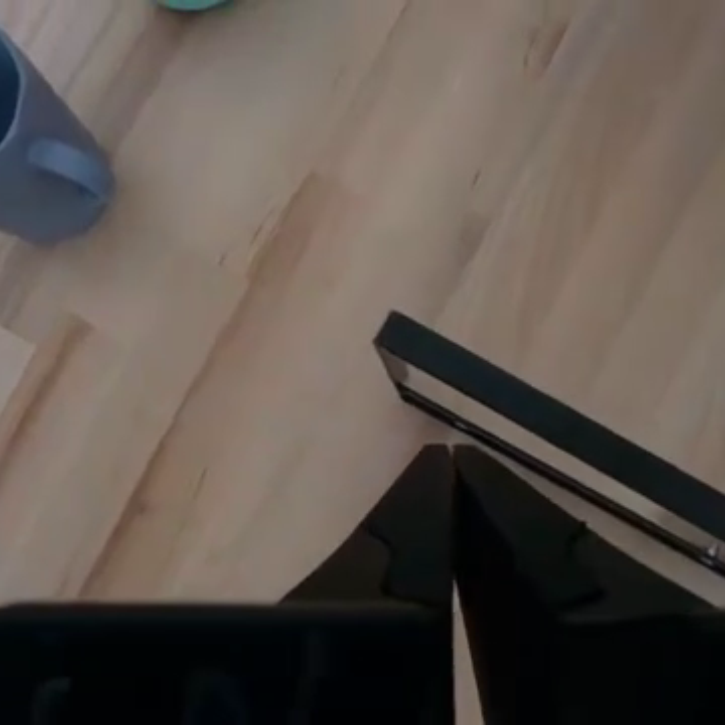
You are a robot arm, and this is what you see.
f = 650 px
If the gripper's shell got scuffed by the handle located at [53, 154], which side, left or right in the camera's view, would the scuff most likely be on?
[A] right
[B] left
=> B
Is more or less of the handle found on the photo's right half than on its left half?
[A] less
[B] more
=> A
